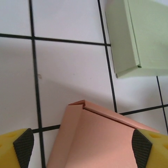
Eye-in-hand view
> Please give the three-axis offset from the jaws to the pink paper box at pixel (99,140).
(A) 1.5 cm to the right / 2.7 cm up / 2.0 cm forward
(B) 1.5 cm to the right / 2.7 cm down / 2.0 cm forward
B
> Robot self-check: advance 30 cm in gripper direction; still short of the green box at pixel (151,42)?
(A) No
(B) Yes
A
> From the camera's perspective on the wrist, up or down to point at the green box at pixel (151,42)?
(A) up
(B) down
A
